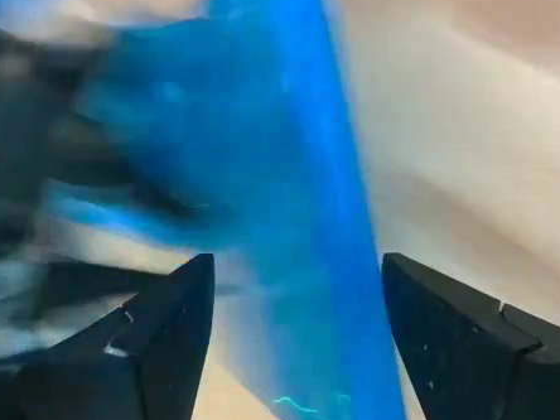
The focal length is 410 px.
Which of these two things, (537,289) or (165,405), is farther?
(537,289)

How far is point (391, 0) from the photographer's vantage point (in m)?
0.16

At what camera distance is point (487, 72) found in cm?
13.7

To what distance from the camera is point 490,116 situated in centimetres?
13.8

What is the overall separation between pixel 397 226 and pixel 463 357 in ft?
0.33

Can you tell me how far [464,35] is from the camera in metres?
0.14

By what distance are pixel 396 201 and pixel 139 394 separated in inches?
5.18

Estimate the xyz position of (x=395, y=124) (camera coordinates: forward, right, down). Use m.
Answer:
(0.163, 0.046, -0.034)

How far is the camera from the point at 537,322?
68mm

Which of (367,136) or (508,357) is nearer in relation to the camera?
(508,357)

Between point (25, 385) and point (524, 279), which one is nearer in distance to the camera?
point (25, 385)

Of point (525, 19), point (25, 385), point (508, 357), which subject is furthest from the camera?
point (525, 19)

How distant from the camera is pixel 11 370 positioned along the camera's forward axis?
0.03 meters

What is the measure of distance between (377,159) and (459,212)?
0.127 feet

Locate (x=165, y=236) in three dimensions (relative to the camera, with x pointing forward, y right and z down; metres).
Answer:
(0.172, -0.048, 0.011)

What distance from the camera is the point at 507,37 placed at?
0.13 meters

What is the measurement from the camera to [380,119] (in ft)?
0.55

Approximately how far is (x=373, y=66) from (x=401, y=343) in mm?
114

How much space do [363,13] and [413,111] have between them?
46 millimetres

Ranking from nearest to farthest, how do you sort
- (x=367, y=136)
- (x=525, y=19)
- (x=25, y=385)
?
1. (x=25, y=385)
2. (x=525, y=19)
3. (x=367, y=136)

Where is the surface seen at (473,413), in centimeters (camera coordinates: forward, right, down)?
(6.9, 3.3, 3.4)

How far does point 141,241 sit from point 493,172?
138 millimetres

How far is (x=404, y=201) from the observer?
165 millimetres
